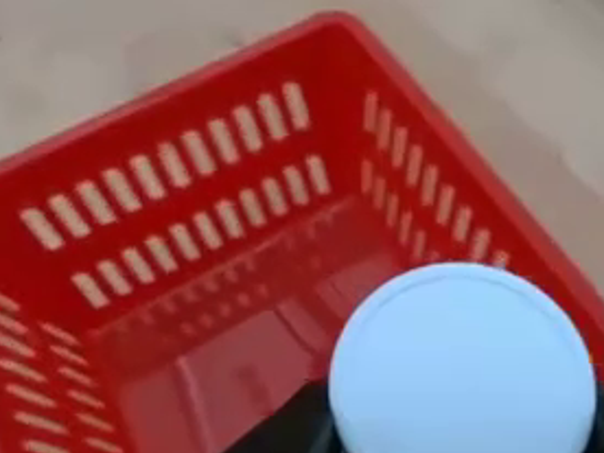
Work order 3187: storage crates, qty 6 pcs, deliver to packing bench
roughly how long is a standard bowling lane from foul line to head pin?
It's about 18.3 metres, or 60 feet.
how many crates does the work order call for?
The work order calls for 6 crates.
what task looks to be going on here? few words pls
placing an item in a basket
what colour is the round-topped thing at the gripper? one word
Blue
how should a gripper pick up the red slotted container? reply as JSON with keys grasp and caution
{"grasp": "pinch the top rim of one wall", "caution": "don't squeeze hard, the thin slotted walls can flex"}
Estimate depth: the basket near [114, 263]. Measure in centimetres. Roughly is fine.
19
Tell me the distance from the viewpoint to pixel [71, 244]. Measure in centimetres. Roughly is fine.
18
